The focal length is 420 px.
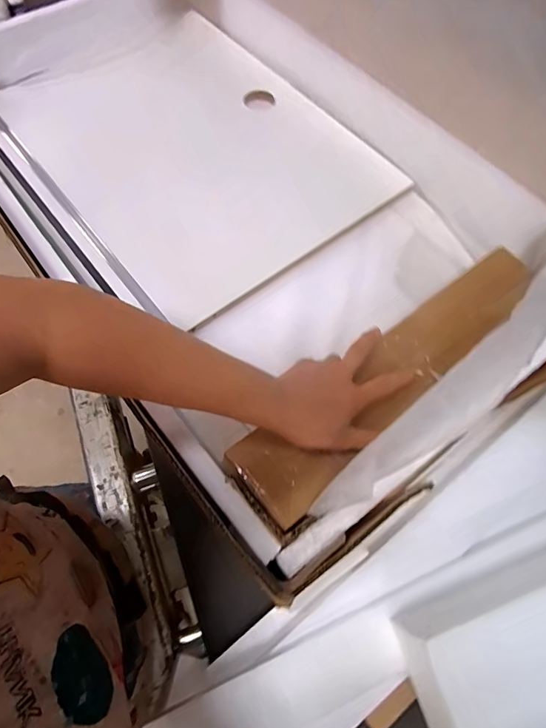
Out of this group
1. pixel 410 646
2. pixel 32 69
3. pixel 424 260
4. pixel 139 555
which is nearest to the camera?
pixel 410 646

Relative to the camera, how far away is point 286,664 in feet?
1.336

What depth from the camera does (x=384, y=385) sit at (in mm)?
411

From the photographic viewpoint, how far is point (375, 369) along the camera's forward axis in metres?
0.421

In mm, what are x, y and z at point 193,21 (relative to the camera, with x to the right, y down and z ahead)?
(-148, -615, 778)

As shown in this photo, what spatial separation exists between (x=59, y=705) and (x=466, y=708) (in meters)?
0.375

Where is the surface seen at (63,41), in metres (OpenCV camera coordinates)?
(-0.353, -0.536, 0.697)

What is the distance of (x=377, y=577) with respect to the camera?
0.467 metres

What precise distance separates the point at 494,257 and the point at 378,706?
0.501 metres

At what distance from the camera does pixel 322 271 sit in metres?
0.573

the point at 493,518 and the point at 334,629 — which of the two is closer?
the point at 334,629

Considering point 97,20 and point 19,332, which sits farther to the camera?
point 97,20

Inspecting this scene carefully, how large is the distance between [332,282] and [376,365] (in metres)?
0.188

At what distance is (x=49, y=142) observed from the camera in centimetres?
74.3

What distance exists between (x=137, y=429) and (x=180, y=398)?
1.465 feet

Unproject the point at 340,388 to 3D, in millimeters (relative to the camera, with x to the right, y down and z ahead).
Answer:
(60, 24, 395)

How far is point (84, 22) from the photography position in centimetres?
70.8

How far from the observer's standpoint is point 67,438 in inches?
55.89

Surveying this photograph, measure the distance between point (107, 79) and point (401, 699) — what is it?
3.292 feet

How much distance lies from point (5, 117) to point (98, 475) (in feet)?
2.072

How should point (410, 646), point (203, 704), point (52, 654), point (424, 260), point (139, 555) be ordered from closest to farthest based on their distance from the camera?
point (52, 654) < point (203, 704) < point (410, 646) < point (139, 555) < point (424, 260)

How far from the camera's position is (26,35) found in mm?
665

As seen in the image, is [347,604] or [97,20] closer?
[347,604]
